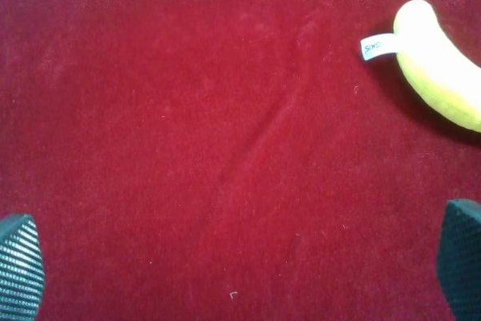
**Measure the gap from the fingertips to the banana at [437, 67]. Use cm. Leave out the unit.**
36.5

